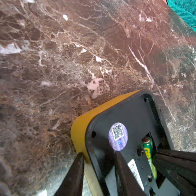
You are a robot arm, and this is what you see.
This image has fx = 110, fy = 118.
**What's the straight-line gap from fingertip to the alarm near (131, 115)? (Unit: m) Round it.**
roughly 0.05 m

